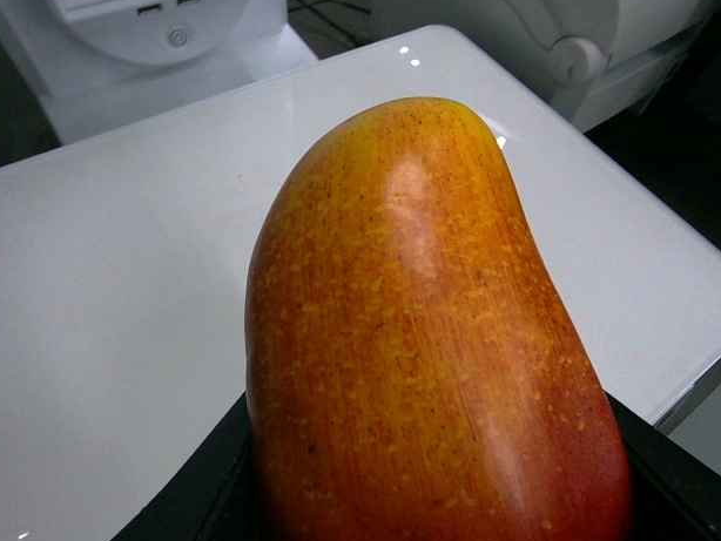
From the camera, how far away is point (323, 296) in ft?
0.217

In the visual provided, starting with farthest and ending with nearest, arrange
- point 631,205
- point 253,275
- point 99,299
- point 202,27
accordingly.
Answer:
point 202,27 → point 631,205 → point 99,299 → point 253,275

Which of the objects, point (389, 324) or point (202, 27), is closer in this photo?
point (389, 324)

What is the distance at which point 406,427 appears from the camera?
0.059 m

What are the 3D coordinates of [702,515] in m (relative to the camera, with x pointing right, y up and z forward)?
(0.045, -0.032, 0.059)

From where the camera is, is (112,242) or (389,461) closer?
(389,461)

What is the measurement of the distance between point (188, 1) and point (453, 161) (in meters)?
0.304

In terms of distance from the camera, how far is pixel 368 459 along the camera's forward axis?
5.9cm

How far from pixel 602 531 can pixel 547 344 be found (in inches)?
1.00

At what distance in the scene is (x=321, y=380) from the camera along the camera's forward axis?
0.063m

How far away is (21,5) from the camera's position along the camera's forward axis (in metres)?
0.269

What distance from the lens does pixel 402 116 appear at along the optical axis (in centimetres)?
8.0

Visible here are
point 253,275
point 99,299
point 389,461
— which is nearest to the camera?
point 389,461

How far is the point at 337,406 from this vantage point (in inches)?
2.41

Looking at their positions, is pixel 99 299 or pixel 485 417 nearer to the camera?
pixel 485 417

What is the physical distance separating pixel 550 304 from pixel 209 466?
0.056m

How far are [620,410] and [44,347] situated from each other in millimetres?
231

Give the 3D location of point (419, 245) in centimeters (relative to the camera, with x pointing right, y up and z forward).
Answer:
(0.8, 0.3, 6.6)

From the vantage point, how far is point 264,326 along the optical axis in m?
0.071

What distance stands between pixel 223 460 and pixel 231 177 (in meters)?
0.225

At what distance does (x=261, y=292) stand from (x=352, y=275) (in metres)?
0.017

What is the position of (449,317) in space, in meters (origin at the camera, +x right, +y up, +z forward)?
(0.012, -0.006, 0.063)

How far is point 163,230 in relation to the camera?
25.1 centimetres
